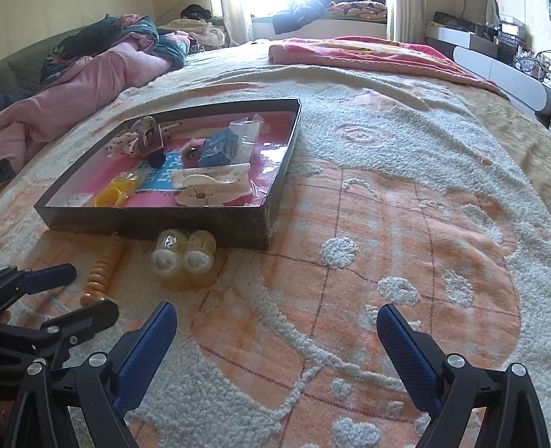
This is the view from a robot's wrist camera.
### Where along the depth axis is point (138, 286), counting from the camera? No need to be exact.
0.17 m

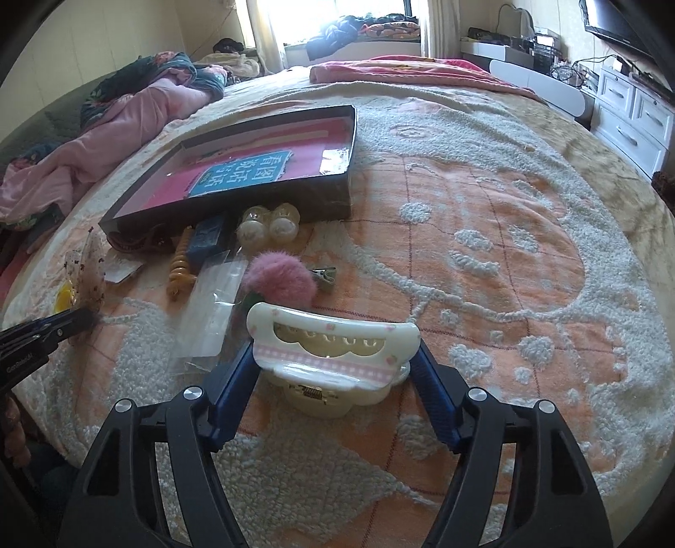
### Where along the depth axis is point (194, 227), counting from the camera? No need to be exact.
0.21 m

